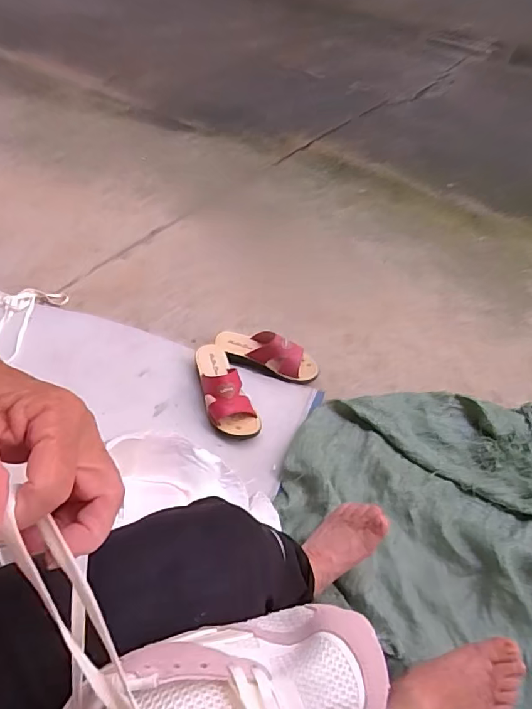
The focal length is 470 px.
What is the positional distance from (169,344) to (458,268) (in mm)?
870

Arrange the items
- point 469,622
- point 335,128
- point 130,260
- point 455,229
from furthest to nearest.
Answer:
1. point 335,128
2. point 455,229
3. point 130,260
4. point 469,622

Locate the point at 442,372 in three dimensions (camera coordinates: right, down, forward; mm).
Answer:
(401, 41, 1059)

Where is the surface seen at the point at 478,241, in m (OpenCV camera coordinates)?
(0.670, -0.354, 1.468)

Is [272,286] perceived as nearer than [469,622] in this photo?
No

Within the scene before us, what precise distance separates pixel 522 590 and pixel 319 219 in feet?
3.945

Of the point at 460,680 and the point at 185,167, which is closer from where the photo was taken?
the point at 460,680

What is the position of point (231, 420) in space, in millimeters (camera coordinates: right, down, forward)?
(-66, 123, 878)

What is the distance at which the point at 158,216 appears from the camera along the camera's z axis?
4.793 ft

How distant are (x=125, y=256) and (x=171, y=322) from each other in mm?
295

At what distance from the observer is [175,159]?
1.839 m

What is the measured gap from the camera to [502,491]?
0.837 meters

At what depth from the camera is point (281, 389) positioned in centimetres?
96.7

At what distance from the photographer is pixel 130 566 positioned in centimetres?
30.7

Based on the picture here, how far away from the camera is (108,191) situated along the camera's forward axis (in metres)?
1.438

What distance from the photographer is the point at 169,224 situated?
142.4 cm

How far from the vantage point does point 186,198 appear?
5.368 feet

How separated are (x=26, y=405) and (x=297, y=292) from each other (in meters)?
1.058

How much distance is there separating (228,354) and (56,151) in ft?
3.565

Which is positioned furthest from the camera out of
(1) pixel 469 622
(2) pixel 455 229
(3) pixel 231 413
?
(2) pixel 455 229

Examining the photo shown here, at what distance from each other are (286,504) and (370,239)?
0.938 metres

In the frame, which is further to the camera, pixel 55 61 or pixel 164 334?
pixel 55 61

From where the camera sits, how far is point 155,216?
145.3cm
